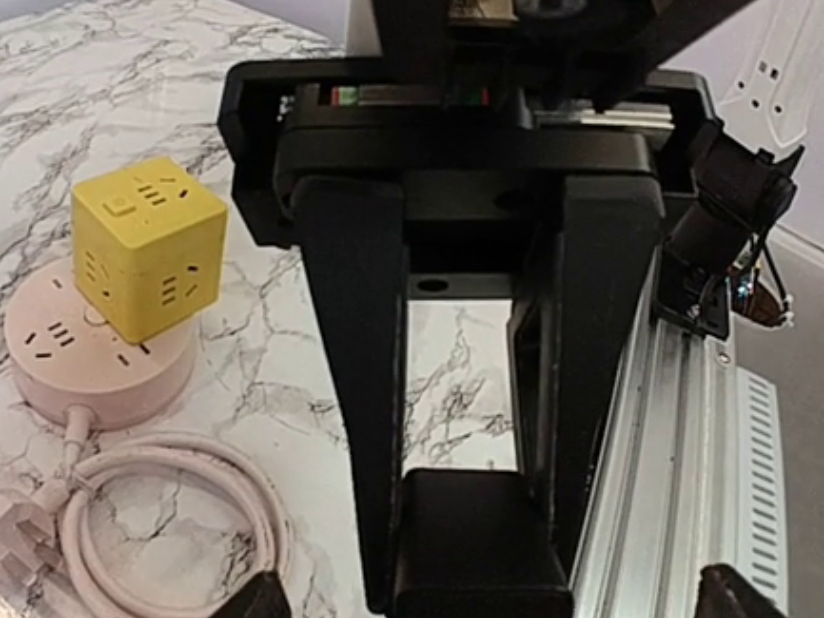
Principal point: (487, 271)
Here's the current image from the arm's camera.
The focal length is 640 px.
### from the fingertips to the yellow cube plug, what's the x, y, z offset in millimetres? axes are x right, y down, z forward.
[-149, -72, 161]

### the fingertips are the origin. camera axes are x right, y down, z forward. where is the pink round socket hub, in millimetres?
[-193, -11, 160]

